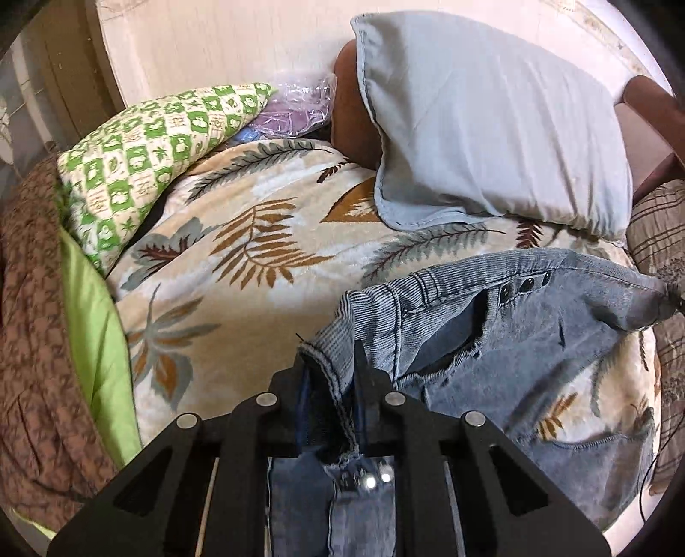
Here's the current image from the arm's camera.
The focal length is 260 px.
What's the depth to the spot at pixel [200, 88]?
=> 0.341 m
How far away from the viewer does the spot at pixel [269, 252] sit?
=> 0.316 m
By how much does the camera's distance to the spot at pixel [286, 68] exceed its distance to the spot at pixel [235, 432]?
=> 0.403 m
Between the spot at pixel [286, 68] and the spot at pixel [200, 88], how far is it?
=> 0.233 m
What distance separates the spot at pixel [105, 270] from the camera?
=> 0.271 m
How far is the spot at pixel [424, 328] away from the spot at pixel [105, 270]?
=> 0.393 m
How far does the spot at pixel [249, 431] sit from the spot at pixel [269, 252]?
=> 0.271 m
Could you estimate how far the spot at pixel [424, 328] is from the camera?
=> 0.132 m
